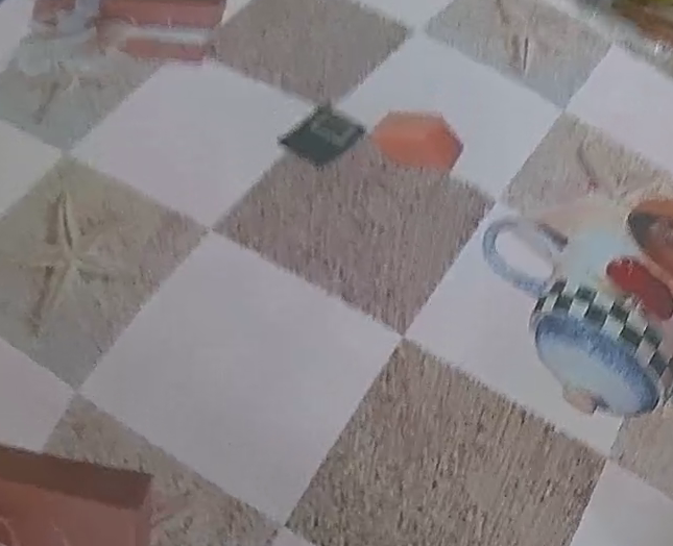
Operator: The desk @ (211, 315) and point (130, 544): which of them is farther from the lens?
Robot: The desk @ (211, 315)
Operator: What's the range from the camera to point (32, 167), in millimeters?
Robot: 204 mm
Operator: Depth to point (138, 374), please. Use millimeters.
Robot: 165 mm
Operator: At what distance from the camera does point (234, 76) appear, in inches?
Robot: 9.0 in
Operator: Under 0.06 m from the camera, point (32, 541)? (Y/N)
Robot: N
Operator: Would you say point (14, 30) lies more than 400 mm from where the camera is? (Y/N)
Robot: N
